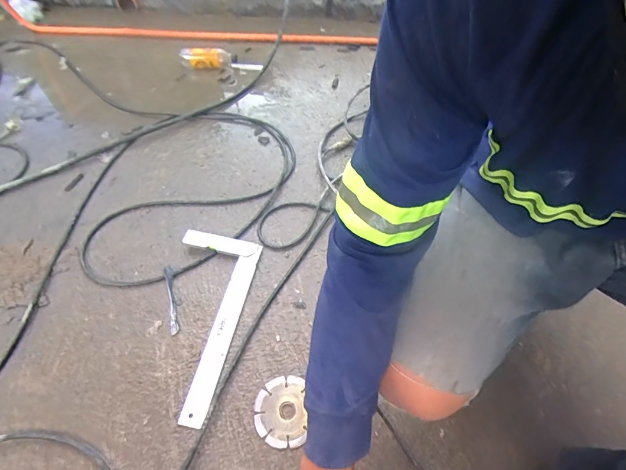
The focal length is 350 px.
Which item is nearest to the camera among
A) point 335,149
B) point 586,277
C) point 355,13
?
point 586,277

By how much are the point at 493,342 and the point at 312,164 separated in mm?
665

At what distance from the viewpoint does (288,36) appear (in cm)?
127.9

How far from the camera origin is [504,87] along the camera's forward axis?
0.728ft

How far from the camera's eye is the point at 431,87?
0.244m

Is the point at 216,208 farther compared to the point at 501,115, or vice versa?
the point at 216,208

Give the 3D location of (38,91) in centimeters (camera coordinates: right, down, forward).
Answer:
(-91.0, -47.4, 116.5)

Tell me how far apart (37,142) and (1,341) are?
2.012ft

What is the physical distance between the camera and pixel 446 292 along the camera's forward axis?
0.381 m

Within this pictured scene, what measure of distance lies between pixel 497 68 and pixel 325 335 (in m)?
0.271

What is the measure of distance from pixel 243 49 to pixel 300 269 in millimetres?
918

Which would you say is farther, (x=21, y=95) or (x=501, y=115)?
(x=21, y=95)

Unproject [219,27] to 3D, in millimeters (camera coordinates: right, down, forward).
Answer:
(-406, -906, 1537)

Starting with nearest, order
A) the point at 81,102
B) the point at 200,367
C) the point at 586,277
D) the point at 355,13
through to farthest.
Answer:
the point at 586,277 < the point at 200,367 < the point at 81,102 < the point at 355,13

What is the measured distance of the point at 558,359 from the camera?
62.5cm

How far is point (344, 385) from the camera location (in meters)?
0.348

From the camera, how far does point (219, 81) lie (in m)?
1.202

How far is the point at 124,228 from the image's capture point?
801 millimetres

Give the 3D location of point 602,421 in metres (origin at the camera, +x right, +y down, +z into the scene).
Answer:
(0.465, 0.299, 0.565)

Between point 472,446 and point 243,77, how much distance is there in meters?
1.163

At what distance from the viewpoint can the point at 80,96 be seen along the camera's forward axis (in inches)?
42.21

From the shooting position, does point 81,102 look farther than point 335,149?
Yes

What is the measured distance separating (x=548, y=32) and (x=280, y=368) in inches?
22.94
